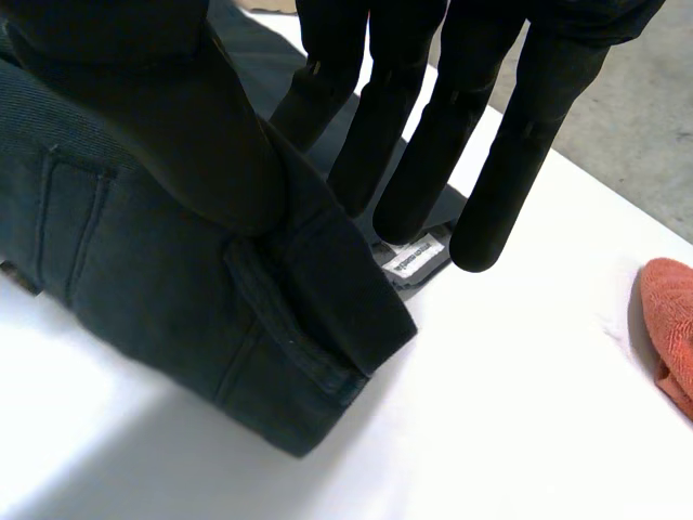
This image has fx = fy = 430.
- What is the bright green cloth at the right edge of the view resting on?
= The cloth is reddish-orange, not green.
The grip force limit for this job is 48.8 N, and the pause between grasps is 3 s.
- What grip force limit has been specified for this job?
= The specified grip force limit is 48.8 N.
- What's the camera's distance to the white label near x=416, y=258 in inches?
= 11.7
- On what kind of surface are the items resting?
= A plain white surface
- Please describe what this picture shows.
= Black gripper fingers are positioned over a dark fabric item on a white surface, with part of a reddish, towel-like cloth visible at the right edge.
